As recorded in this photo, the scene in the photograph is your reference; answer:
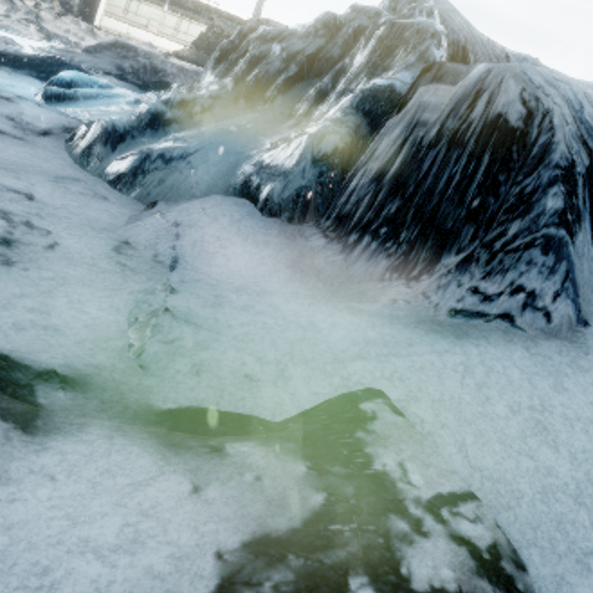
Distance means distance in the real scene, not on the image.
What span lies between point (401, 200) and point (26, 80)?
40.2 ft

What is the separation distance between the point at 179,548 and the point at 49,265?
3233mm

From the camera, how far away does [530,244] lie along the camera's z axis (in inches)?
199

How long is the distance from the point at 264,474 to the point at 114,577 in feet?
3.05

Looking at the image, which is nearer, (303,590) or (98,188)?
(303,590)

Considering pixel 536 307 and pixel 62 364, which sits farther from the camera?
pixel 536 307

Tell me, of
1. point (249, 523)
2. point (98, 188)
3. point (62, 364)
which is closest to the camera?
point (249, 523)

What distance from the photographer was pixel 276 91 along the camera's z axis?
29.9 ft

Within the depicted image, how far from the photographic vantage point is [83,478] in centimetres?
283

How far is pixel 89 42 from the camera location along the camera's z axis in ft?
107

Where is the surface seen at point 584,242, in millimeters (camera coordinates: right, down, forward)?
(2563, -519, 5169)

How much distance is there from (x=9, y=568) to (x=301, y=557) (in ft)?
3.76

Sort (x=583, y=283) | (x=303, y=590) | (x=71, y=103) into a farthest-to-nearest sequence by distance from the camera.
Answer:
1. (x=71, y=103)
2. (x=583, y=283)
3. (x=303, y=590)

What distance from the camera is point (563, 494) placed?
348 centimetres

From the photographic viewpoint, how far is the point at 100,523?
264 centimetres

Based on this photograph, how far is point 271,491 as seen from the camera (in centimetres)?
309

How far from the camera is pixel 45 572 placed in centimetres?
237

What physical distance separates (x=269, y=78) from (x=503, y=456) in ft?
24.8

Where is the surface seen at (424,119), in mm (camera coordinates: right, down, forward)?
(1420, -1980, 6158)

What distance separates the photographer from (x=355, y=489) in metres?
3.19

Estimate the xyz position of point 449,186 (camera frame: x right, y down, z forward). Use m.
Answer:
(1.53, -1.13, 5.68)

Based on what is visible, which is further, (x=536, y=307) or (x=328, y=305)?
(x=328, y=305)

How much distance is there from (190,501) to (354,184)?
15.2 feet
